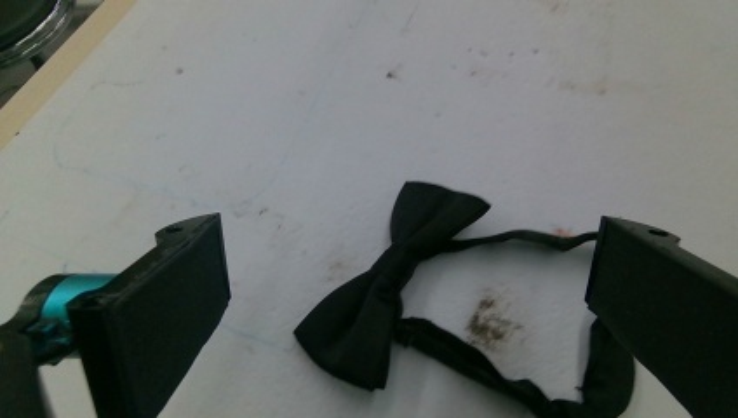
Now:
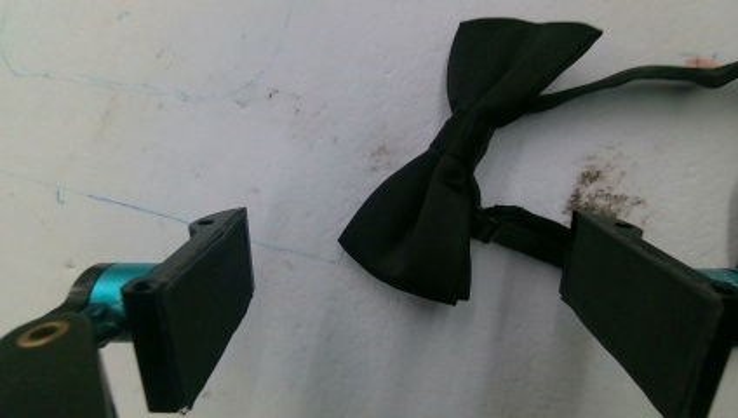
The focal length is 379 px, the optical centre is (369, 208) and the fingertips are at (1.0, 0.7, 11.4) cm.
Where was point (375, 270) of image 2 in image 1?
[318, 359]
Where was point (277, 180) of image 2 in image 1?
[254, 278]
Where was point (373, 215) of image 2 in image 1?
[323, 314]
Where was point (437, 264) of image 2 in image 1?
[365, 358]
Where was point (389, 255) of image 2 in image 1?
[330, 347]
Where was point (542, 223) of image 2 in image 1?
[444, 335]
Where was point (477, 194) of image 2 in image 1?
[400, 307]
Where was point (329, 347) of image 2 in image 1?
out of view
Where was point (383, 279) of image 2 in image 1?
[324, 367]
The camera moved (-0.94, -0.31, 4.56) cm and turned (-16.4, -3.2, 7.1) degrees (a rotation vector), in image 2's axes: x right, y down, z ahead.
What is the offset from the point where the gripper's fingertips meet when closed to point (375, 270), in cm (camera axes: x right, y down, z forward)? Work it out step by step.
Match in image 1: (318, 359)
Lens distortion: small
Corrected for the turn = (318, 359) rotated by (16.4, 3.2, -7.1) degrees = (353, 247)
Disparity in y = 247 - 270 = -23 px
Pixels from centre = 247 - 208 = 39 px
Depth = (focal length * move down - pixels from centre * move ahead) / disparity = (379 * (-0.31) - 39 * 4.56) / (-23) = (-117.49 - 177.84) / (-23) = -295.33 / (-23) = 12.8 cm
Right of the camera = (x - centre x) * depth / focal length = (375 - 369) * 12.8 / 379 = 0.2 cm
Down from the camera = (y - centre y) * depth / focal length = (270 - 208) * 12.8 / 379 = 2.1 cm
Offset = (right, down, depth) - fingertips = (0.2, 2.1, 12.8) - (1.0, 0.7, 11.4) = (-0.8, 1.4, 1.4) cm
Would the fingertips close on that exact spot? maybe
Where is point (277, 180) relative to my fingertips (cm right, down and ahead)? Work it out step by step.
Match in image 1: (254, 278)
Lens distortion: small
Corrected for the turn = (254, 278) rotated by (16.4, 3.2, -7.1) degrees = (281, 181)
Disparity in x = 281 - 277 = 4 px, too small to triangulate
Depth by eye: about 15.3 cm
Right of the camera = (x - centre x) * depth / focal length = (277 - 369) * 15.3 / 379 = -3.7 cm
Down from the camera = (y - centre y) * depth / focal length = (180 - 208) * 15.3 / 379 = -1.1 cm
Offset = (right, down, depth) - fingertips = (-3.7, -1.1, 15.3) - (1.0, 0.7, 11.4) = (-4.7, -1.8, 3.9) cm
Would the fingertips close on that exact spot? no
